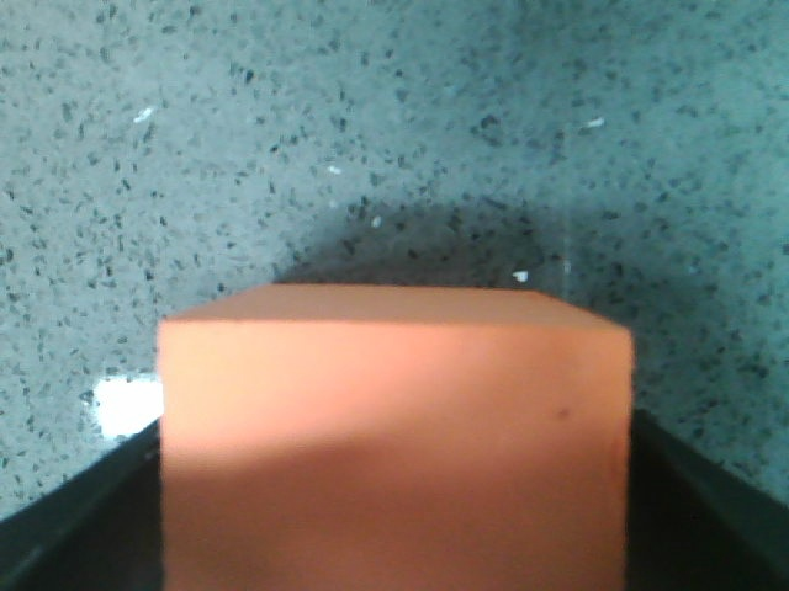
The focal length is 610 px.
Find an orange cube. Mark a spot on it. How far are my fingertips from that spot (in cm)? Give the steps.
Where the fingertips would meet: at (406, 447), depth ≈ 11.7 cm
Orange cube: at (395, 406), depth ≈ 7.8 cm
Forward = object depth - fingertip depth = 7.8 - 11.7 = -3.9 cm
Right of the fingertips ≈ -0.2 cm
Down from the fingertips ≈ -1.6 cm
Straight-line distance = √(forward² + right² + down²) = √((-3.9)² + (-0.2)² + (-1.6)²) = 4.2 cm
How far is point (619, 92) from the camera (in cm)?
13.3
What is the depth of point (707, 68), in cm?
13.3
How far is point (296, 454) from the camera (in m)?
0.078
